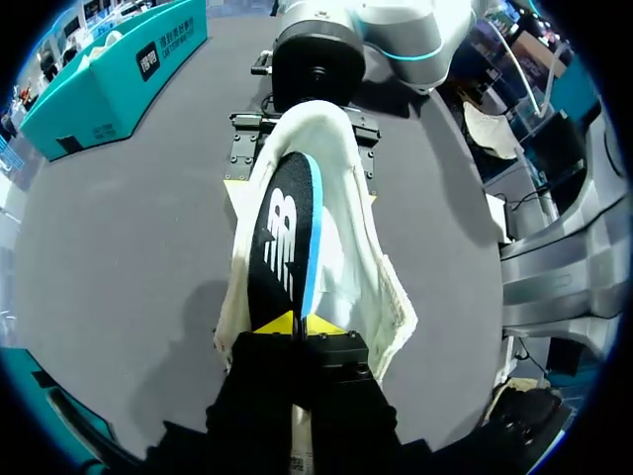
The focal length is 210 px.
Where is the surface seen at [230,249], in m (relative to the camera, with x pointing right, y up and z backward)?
(-0.072, -0.012, -0.183)

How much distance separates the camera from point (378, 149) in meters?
0.254

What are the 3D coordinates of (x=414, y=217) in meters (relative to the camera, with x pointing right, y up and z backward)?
(0.130, 0.024, -0.235)

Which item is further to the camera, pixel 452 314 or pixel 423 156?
pixel 423 156

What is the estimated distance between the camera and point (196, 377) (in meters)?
0.141

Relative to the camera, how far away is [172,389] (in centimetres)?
13.0

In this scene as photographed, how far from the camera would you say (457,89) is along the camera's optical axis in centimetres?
190.7

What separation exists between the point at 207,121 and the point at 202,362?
276 mm

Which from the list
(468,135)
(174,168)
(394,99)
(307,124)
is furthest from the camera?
(468,135)

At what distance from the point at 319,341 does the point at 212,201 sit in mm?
171

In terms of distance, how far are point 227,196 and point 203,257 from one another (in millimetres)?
66

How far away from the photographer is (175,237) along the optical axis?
17.5 centimetres

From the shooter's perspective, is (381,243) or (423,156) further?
(423,156)

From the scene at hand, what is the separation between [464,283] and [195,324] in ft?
1.063

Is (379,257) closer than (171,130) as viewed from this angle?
Yes

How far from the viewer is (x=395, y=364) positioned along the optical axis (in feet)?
0.590

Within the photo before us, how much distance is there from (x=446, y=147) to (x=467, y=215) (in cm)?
13.4

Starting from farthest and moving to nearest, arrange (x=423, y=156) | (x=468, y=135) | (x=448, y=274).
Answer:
1. (x=468, y=135)
2. (x=423, y=156)
3. (x=448, y=274)

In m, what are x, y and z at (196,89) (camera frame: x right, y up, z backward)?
(-0.178, 0.231, -0.232)

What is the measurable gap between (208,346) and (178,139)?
238 mm

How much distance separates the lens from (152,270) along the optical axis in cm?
16.1

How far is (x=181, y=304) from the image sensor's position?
15.9cm

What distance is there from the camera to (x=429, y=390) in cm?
17.5
